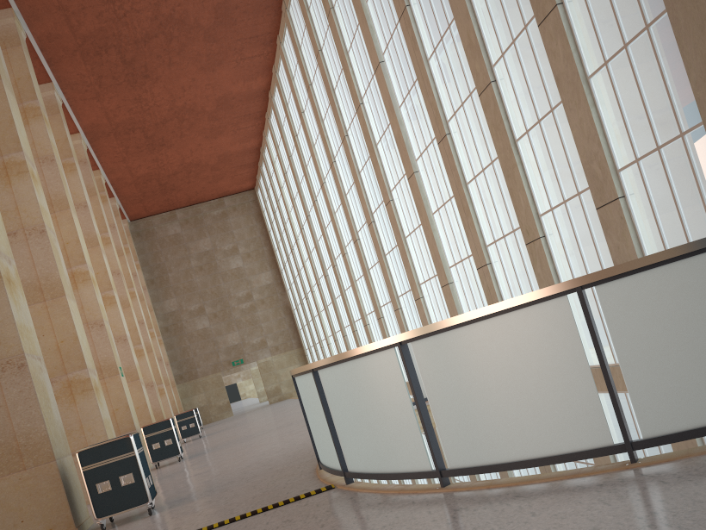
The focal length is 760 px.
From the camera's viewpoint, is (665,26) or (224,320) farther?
(224,320)

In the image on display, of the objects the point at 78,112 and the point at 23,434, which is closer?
the point at 23,434

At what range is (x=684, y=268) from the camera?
6.63 metres

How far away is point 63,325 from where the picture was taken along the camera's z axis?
20440 millimetres

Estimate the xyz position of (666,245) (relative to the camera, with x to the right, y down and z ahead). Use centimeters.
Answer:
(508, -31, 1251)

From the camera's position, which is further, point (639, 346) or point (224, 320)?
point (224, 320)

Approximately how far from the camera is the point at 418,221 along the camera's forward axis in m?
24.6

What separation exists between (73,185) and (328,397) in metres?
27.4

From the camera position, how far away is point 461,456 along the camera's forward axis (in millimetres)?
7946

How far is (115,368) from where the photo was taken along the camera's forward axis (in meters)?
26.8

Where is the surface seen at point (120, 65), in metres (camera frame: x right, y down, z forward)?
(-10.50, -8.94, 35.31)

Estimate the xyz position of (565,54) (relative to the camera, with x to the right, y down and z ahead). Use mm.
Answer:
(3701, -3641, 13773)

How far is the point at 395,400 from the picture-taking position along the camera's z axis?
28.3ft

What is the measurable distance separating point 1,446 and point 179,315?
47.9 metres

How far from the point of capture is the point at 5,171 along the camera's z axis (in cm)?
2092

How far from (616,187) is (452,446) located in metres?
7.05

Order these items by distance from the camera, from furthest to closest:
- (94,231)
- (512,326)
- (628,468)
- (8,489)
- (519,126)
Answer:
(94,231) → (519,126) → (8,489) → (512,326) → (628,468)

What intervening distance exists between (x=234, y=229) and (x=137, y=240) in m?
7.81

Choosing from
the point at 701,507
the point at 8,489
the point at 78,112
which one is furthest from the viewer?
the point at 78,112

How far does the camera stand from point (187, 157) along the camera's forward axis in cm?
5051

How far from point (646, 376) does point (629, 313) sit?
58 cm

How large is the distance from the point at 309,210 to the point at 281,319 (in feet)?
69.3

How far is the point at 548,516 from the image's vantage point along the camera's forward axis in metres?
5.96
